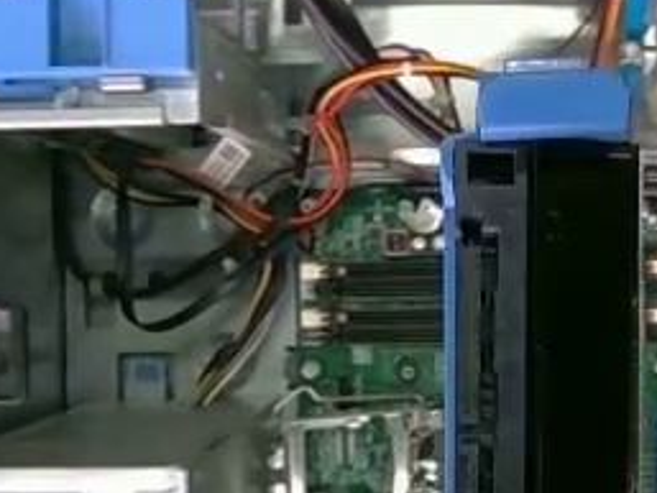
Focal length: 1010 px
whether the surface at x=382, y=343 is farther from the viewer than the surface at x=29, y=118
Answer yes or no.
yes
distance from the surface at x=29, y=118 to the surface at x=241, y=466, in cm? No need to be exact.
15 cm
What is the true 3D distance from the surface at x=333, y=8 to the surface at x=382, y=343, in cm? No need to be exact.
16 cm
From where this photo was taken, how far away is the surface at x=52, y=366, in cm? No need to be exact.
46 cm
